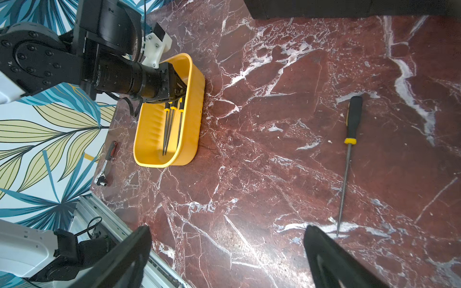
Would you say the thin grey shaft at (349,145) is less than 140 mm from the gripper's fingertips? Answer yes or no. No.
